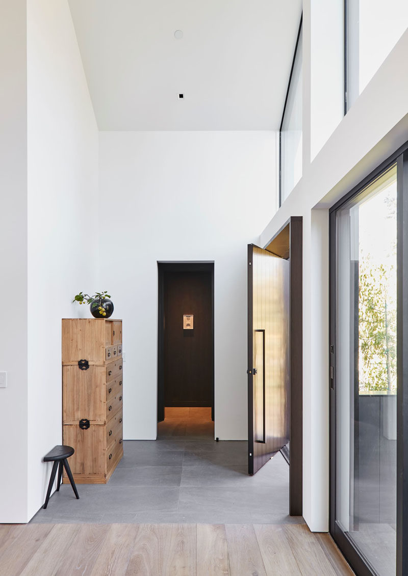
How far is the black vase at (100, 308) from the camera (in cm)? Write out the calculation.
Edges: (89, 307), (114, 307)
True size ≈ 21.9 cm
Apparent size = 114 - 89 = 25 px
Focal length ≈ 460 px
Distance = focal length · true size / apparent size = 460 · 21.9 / 25 = 403.0 cm
